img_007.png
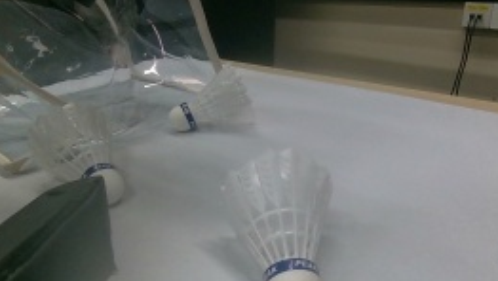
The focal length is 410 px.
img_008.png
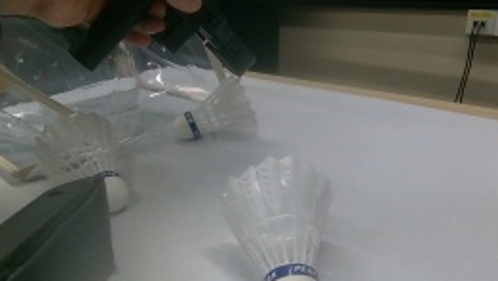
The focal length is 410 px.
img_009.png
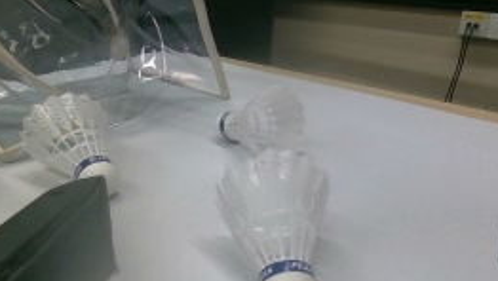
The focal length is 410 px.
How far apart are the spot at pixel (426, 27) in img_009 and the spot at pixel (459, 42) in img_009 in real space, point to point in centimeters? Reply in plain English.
Approximately 12.8 centimetres.
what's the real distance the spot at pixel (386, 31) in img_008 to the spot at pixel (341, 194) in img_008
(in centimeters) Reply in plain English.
Around 147.9 centimetres, point to point.
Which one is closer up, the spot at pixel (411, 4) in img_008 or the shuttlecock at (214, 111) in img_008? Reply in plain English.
The shuttlecock at (214, 111) in img_008 is nearer.
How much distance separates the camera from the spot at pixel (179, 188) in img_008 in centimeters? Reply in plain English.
Around 31.7 centimetres.
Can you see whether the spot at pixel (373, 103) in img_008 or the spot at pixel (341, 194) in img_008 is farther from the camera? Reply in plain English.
The spot at pixel (373, 103) in img_008 sits farther back.
